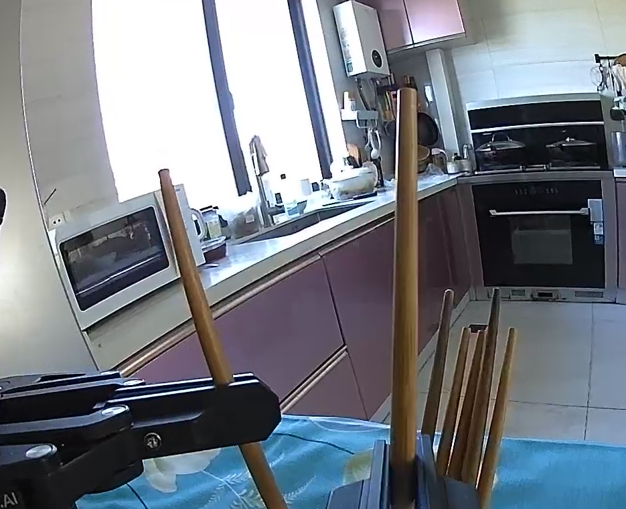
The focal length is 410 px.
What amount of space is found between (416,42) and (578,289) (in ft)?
6.154

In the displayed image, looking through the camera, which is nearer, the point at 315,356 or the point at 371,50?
the point at 315,356

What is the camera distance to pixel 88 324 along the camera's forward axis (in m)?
0.843

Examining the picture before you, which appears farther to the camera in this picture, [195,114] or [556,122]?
[556,122]

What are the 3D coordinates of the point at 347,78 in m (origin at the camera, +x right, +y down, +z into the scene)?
(0.165, -1.114, 2.421)

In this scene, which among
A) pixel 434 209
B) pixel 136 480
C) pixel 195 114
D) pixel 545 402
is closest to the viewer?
pixel 136 480

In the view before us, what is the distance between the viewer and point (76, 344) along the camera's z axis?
55.4 cm

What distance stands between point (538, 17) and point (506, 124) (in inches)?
33.50

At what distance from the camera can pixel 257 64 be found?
2076mm

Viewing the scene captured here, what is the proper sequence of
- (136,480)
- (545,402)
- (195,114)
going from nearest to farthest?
(136,480), (545,402), (195,114)

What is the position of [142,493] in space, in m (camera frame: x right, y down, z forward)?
(-0.206, 0.247, 0.377)

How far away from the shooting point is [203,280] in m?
0.989

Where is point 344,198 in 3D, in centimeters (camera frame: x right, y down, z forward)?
(15.6, -29.4, 214.5)

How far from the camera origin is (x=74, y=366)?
545mm

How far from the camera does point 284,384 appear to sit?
3.452ft

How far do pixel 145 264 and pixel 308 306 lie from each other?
0.473 metres

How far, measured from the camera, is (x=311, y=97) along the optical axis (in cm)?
239.9

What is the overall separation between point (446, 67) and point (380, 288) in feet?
6.210

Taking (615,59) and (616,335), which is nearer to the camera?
(616,335)

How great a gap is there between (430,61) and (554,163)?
1.148 metres

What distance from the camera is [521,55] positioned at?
2273 mm

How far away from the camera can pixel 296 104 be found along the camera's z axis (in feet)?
7.696

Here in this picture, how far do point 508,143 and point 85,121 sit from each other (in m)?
2.150
